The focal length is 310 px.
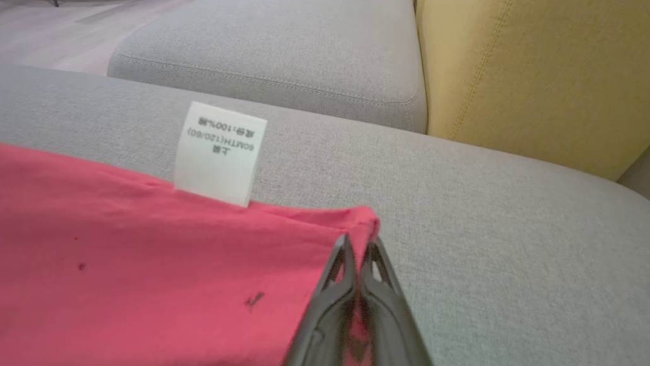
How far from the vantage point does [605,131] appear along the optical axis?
0.394 m

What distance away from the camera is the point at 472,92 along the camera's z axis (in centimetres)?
43.1

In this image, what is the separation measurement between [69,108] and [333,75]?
34.3cm

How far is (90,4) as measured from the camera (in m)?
1.826

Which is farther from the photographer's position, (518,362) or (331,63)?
(331,63)

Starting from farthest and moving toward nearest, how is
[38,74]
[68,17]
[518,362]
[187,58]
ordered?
[68,17], [187,58], [38,74], [518,362]

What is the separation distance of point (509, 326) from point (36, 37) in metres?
1.970

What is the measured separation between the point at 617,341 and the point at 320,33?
2.012 feet

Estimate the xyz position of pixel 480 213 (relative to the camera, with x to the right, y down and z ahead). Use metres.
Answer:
(0.131, 0.025, 0.250)

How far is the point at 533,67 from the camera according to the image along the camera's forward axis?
1.233 ft

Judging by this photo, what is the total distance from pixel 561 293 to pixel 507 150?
0.302 meters

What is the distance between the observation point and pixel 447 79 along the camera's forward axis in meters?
0.491

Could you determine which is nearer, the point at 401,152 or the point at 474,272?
the point at 474,272

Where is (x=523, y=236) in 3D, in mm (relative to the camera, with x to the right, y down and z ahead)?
(159, 42, 233)

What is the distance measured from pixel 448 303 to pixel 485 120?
34.0cm

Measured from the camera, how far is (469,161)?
321 millimetres

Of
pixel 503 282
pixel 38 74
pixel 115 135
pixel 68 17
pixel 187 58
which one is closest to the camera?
pixel 503 282

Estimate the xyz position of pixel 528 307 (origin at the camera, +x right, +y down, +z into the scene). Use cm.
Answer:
(13.2, 8.0, 18.4)

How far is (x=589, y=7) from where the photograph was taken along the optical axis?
325 mm

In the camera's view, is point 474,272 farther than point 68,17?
No

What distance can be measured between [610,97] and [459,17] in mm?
245

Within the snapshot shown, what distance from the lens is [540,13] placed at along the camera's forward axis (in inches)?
13.56

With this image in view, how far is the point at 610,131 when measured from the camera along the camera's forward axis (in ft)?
1.292
